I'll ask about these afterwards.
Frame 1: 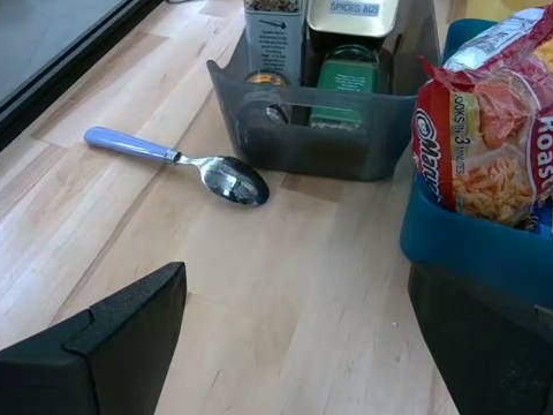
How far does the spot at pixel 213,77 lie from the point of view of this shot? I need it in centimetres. around 22.8 centimeters
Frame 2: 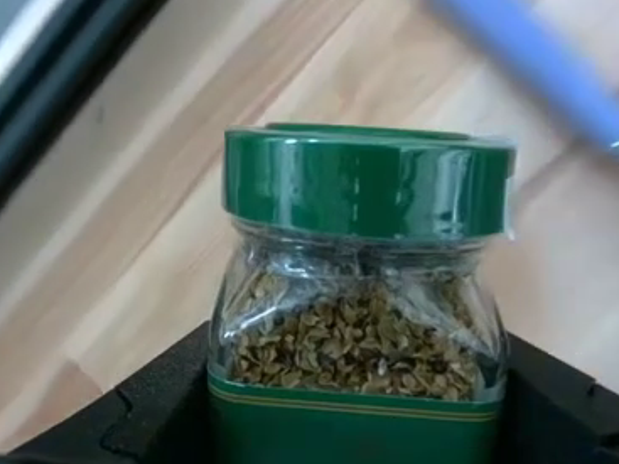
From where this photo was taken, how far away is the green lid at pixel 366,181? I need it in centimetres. around 6.6 centimeters
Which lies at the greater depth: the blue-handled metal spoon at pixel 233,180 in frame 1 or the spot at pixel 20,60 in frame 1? the spot at pixel 20,60 in frame 1
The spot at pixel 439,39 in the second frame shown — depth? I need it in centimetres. around 18.4 centimeters
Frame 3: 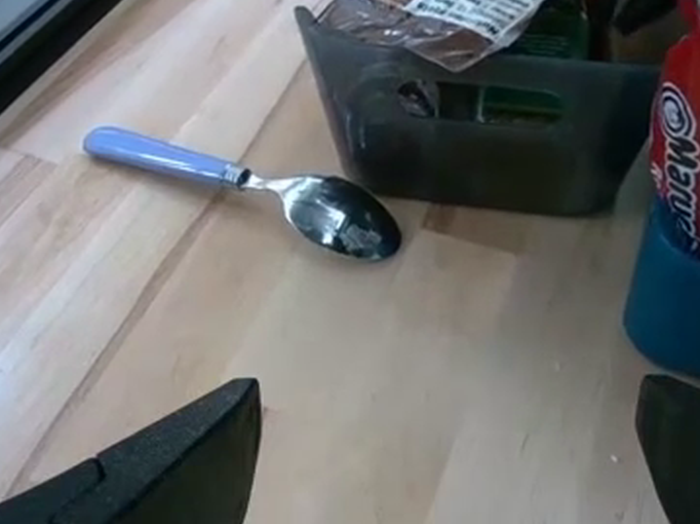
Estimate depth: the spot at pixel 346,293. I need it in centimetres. around 25.1 centimeters
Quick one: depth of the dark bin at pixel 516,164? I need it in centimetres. around 24.1 centimeters
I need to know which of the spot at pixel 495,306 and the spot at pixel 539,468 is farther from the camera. the spot at pixel 495,306
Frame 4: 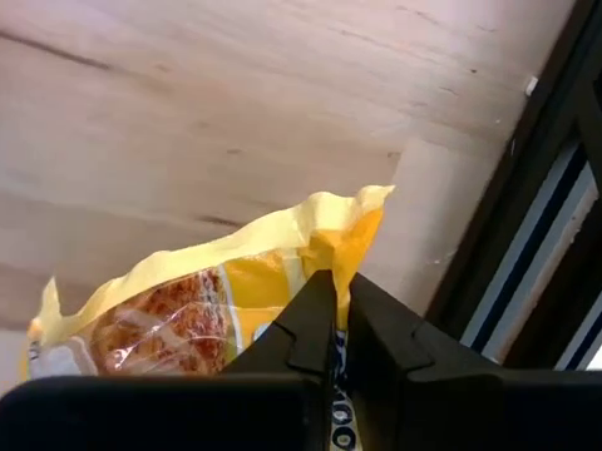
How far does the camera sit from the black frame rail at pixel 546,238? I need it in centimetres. around 14.5 centimeters
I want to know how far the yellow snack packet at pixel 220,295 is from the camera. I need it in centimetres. around 11.0 centimeters
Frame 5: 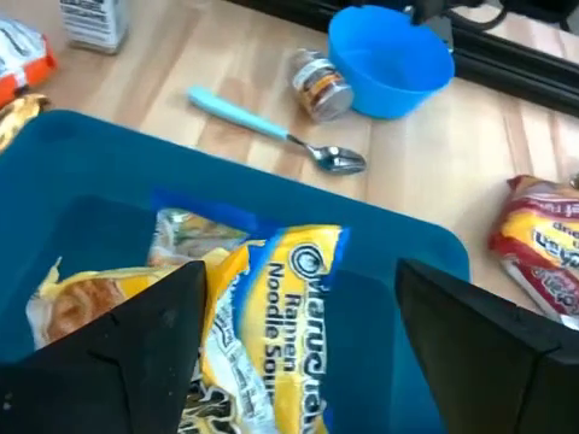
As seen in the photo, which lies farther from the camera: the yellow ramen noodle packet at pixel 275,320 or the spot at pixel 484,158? the spot at pixel 484,158
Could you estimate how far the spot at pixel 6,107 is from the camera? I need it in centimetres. around 24.9 centimeters
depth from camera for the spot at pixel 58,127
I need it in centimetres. around 21.2 centimeters
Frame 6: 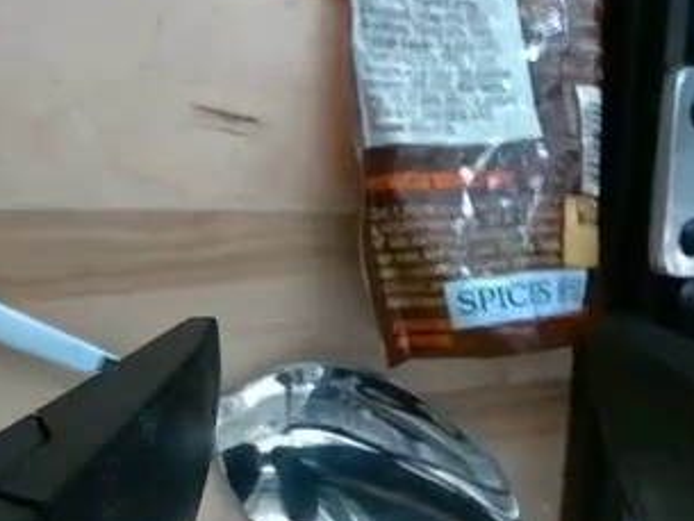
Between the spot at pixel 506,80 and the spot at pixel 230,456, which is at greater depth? the spot at pixel 506,80
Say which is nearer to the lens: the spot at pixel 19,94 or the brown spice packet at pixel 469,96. the spot at pixel 19,94
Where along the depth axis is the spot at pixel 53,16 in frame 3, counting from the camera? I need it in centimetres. around 35.8 centimeters
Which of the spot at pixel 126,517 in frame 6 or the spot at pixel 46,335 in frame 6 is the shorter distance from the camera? the spot at pixel 126,517 in frame 6
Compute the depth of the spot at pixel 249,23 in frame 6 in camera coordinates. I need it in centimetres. around 14.9 centimeters
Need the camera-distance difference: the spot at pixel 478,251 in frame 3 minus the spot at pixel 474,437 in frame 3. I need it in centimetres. around 4.5 centimeters
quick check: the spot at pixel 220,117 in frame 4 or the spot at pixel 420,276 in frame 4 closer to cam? the spot at pixel 220,117 in frame 4
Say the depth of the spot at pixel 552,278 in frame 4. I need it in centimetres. around 16.6 centimeters
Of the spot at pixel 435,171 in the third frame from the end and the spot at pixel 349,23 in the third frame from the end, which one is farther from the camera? the spot at pixel 435,171 in the third frame from the end
